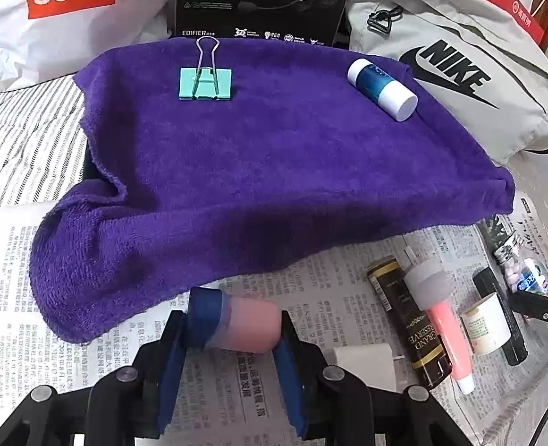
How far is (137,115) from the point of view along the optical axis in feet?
0.623

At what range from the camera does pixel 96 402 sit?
0.173 feet

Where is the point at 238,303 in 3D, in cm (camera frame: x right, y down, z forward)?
(-1.2, 2.8, 9.9)

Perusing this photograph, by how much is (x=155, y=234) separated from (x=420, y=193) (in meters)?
0.144

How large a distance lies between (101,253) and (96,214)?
1.5 cm

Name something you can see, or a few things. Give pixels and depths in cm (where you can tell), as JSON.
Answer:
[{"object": "blue-and-white bottle", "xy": [382, 89], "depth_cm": 25.9}, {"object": "blue band", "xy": [233, 325]}, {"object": "grey Nike bag", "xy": [455, 73]}, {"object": "purple towel", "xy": [257, 173], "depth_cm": 17.9}, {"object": "teal binder clip", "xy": [206, 83], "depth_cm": 21.1}, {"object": "brown tube", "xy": [406, 324], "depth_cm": 13.7}]

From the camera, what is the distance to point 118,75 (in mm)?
190

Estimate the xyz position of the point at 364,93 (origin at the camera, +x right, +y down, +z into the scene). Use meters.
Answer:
(0.102, -0.140, 0.284)

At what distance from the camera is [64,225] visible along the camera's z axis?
9.2 cm

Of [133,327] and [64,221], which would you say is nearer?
[64,221]

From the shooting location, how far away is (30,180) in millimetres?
146

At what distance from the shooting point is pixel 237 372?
0.115 m

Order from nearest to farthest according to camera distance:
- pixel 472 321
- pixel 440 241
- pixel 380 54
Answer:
1. pixel 472 321
2. pixel 440 241
3. pixel 380 54

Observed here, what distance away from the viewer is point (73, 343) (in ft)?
0.321

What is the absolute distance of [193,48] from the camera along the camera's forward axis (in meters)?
0.227

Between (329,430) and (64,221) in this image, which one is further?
(64,221)

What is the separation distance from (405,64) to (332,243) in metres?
0.287

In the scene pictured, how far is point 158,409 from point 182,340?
35mm
